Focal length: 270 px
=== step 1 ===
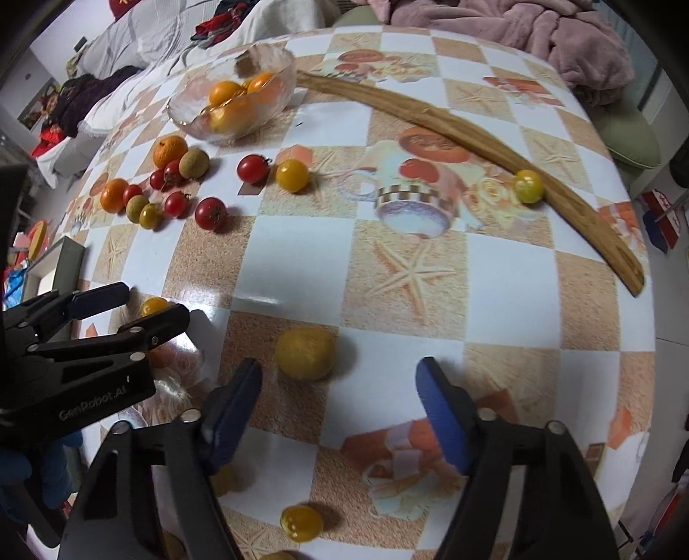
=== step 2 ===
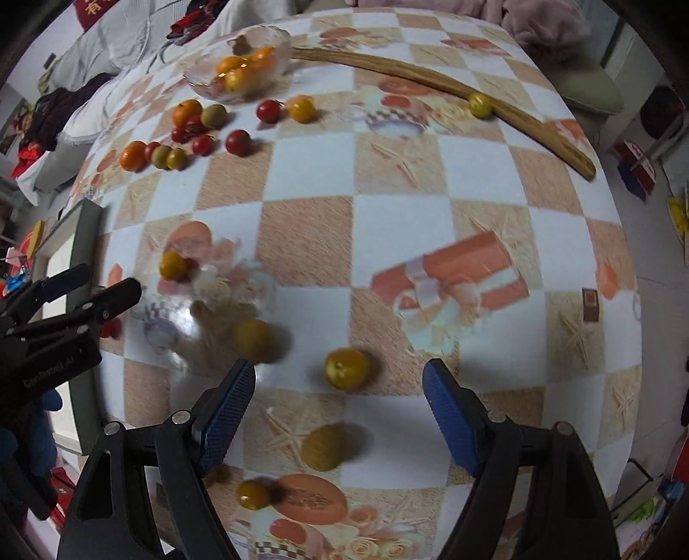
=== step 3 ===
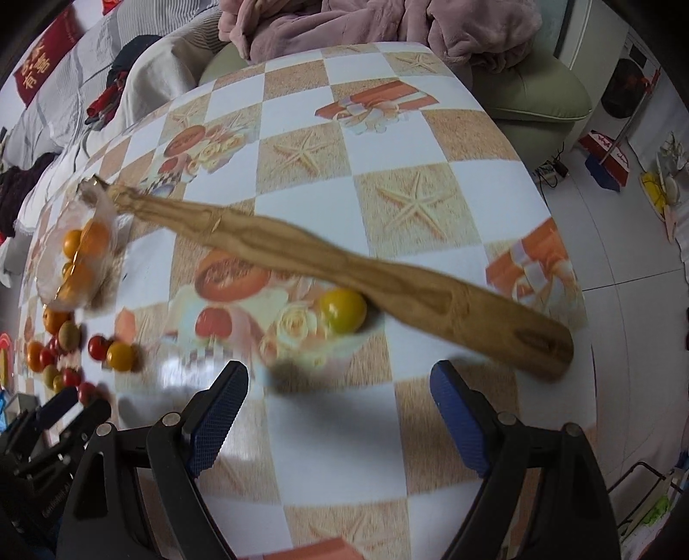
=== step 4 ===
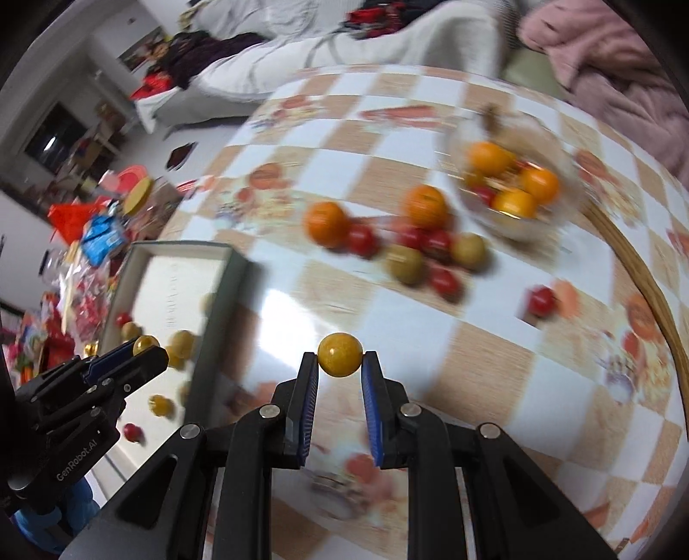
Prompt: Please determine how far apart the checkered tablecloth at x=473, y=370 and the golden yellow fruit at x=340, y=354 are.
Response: 10.3 centimeters

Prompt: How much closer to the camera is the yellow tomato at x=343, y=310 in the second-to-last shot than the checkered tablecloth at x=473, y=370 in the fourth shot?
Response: 4.2 centimeters

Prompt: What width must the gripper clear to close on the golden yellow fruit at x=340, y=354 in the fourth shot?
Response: 2.1 centimeters

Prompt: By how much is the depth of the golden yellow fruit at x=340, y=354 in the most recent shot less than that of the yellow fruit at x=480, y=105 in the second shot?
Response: 4.3 centimeters

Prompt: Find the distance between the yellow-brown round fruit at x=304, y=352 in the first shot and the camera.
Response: 11.5 centimeters

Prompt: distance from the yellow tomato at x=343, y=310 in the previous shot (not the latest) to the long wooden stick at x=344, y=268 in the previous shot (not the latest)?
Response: 2.5 centimeters

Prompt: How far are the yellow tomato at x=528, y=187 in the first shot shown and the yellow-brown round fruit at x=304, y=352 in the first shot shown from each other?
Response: 16.3 centimeters

